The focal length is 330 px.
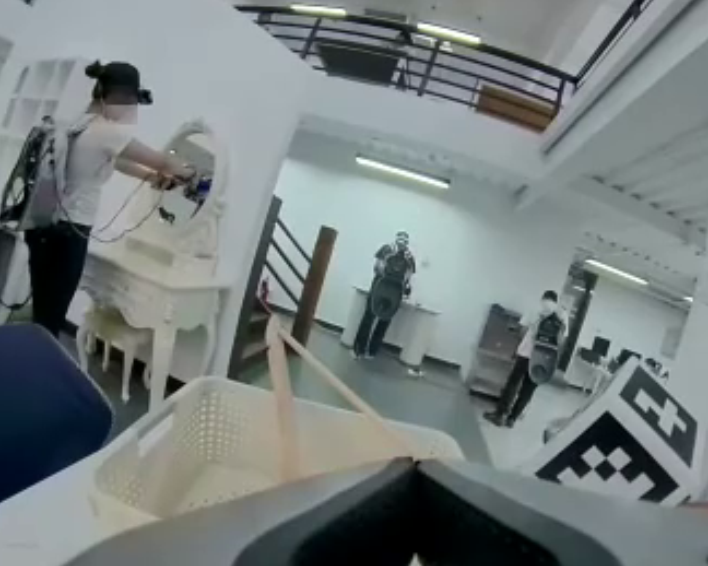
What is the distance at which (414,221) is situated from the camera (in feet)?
14.314

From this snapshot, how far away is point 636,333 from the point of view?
13.692 feet

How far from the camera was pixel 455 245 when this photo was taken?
167.10 inches

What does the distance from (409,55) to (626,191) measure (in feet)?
9.034

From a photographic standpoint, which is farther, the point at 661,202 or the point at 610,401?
the point at 661,202

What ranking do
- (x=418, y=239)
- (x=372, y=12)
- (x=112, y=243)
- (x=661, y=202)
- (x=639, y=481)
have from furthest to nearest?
(x=372, y=12) → (x=418, y=239) → (x=661, y=202) → (x=112, y=243) → (x=639, y=481)

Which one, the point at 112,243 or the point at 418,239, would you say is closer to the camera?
the point at 112,243

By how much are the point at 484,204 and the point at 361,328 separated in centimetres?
231.5

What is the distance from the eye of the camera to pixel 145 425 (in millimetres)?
296

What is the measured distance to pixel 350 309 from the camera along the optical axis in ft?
13.722

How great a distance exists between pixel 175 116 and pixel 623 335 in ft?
20.455

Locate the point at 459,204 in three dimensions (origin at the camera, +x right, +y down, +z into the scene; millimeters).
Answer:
(1393, -1076, 4214)

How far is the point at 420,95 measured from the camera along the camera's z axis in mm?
3259

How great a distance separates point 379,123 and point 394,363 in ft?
9.059

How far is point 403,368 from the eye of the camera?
389.9 cm

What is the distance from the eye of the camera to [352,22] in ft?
11.183

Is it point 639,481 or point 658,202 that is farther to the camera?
point 658,202

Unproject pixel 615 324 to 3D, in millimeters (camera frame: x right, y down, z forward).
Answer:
(4197, 642, 4283)

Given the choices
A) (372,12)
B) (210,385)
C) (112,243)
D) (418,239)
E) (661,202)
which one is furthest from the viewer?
(372,12)

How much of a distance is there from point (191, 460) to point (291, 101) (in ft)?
6.080

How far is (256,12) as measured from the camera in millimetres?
3411

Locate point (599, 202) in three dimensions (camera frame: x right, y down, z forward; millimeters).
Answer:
(2458, -876, 2746)

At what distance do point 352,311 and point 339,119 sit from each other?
2245mm
